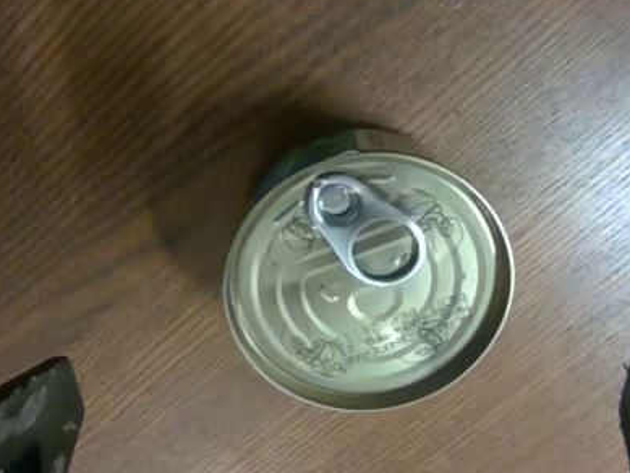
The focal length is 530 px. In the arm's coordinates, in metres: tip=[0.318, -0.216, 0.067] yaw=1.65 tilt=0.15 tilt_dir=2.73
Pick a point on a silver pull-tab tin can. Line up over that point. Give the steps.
Silver pull-tab tin can: at (368, 284)
Where the gripper would land: (343, 275)
Offset right in the image ≈ 0.007 m
Offset up in the image ≈ -0.004 m
Image right, in the arm's axes = (cos(yaw), sin(yaw)) = (cos(1.65), sin(1.65)) = (-0.079, 0.997)
Image up, in the arm's axes = (-sin(yaw), cos(yaw)) = (-0.997, -0.079)
Move = offset right · image right + offset up · image up = 0.007 · (-0.079, 0.997) + (-0.004) · (-0.997, -0.079) = (0.003, 0.007) m
Target = tip + move = (0.318, -0.216) + (0.003, 0.007) = (0.321, -0.209) m
Length of the move = √(0.003² + 0.007²) = 0.008 m
Lined up to begin with (within 0.02 m)? 0.008 < 0.02, so yes
